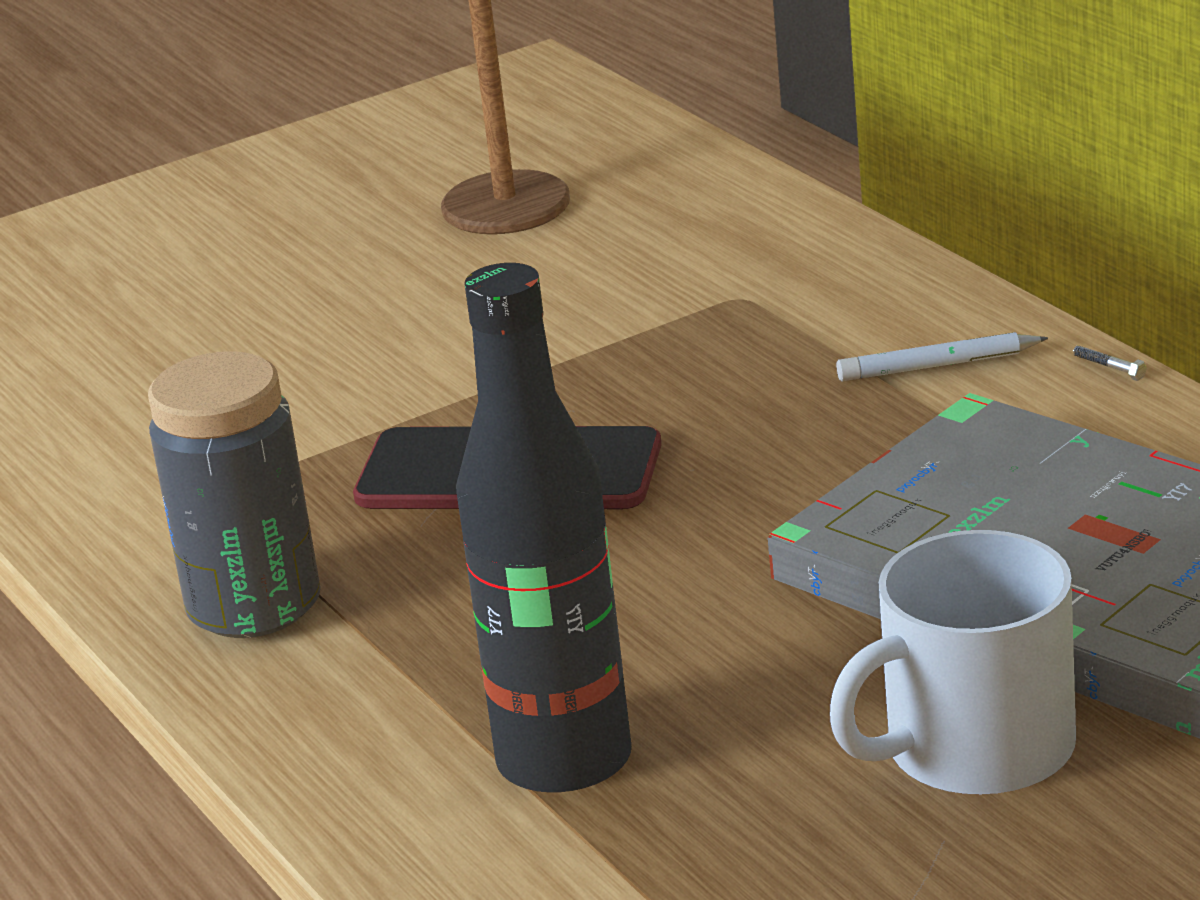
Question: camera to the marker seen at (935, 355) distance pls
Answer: 5.2 ft, roughly.

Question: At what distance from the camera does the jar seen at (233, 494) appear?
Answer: Maybe 4.6 ft.

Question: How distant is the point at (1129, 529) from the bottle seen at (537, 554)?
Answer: My estimate is 1.0 ft.

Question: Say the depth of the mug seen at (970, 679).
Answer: The mug seen at (970, 679) sits about 4.1 ft away.

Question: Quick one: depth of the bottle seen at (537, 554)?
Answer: 4.1 ft, roughly.

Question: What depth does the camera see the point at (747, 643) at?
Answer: 4.6 ft, roughly.

